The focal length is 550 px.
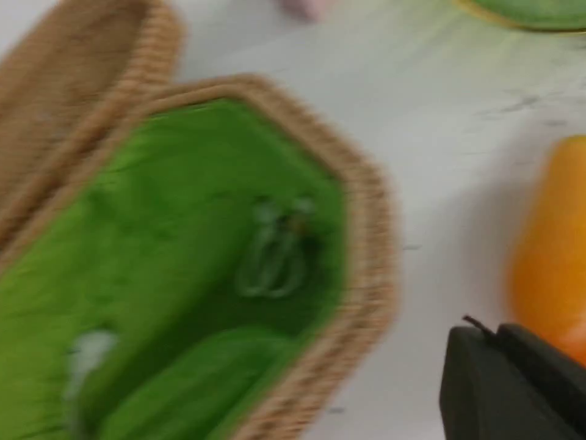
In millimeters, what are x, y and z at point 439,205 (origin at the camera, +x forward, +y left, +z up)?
(340, -89, 9)

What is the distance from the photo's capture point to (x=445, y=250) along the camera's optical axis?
0.331m

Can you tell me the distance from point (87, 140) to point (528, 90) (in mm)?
258

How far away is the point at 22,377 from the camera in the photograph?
0.296 meters

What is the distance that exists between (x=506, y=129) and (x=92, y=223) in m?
0.247

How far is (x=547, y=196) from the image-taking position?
11.38 inches

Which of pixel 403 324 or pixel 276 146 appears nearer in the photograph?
pixel 276 146

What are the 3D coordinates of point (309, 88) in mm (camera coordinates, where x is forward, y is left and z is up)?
(377, -11, 89)

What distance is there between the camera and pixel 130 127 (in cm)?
26.4

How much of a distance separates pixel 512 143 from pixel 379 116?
82mm

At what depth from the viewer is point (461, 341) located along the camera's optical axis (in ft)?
0.348

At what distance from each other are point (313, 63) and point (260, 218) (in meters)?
0.124

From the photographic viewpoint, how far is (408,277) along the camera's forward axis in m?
0.332

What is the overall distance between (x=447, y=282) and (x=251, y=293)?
0.115 meters

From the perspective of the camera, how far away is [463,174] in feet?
1.124

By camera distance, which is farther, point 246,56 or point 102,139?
point 246,56

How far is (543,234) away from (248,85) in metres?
0.162

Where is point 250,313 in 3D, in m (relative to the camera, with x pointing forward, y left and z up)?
(0.322, 0.025, -0.055)

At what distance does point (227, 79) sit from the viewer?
0.844 feet

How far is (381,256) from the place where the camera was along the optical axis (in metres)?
0.213

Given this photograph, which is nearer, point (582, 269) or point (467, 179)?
point (582, 269)
